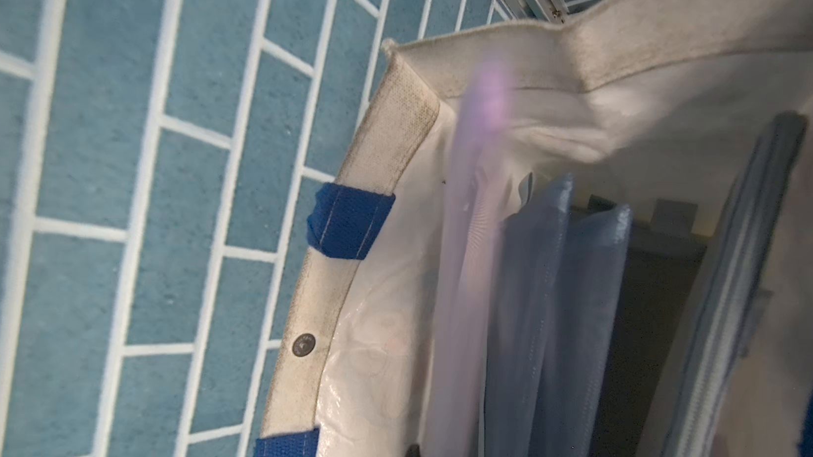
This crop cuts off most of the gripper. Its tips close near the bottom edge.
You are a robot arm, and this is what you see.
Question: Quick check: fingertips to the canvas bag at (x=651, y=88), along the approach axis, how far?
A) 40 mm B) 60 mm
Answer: B

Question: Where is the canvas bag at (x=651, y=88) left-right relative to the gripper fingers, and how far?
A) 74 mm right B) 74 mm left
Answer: A

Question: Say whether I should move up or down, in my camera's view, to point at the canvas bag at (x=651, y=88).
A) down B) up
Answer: B

